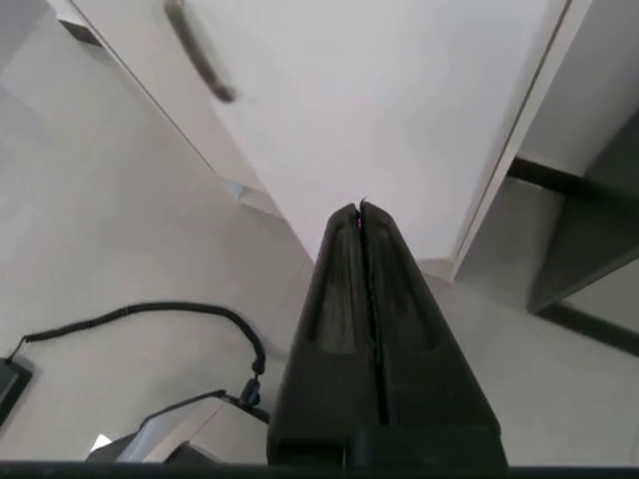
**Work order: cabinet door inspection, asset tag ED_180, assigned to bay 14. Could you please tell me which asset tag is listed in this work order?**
The asset tag listed in the work order is ED_180.

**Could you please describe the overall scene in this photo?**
The camera looks down past a pair of dark gripper fingers towards a pale grey floor and a white panel with a metallic handle. A coiled black cord runs across the lower left, near a partly visible grey and black object. Dark framework or furniture can be seen at the right.

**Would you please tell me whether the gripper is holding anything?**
The gripper's fingers appear to be closed together, with no object visibly held between them.

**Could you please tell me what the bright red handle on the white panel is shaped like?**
The handle is actually a dull metallic colour rather than bright red, and it is a long, slightly curved bar.

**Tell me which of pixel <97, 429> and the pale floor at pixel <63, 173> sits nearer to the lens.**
pixel <97, 429>

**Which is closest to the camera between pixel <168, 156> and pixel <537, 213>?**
pixel <537, 213>

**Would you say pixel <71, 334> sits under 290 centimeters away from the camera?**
yep

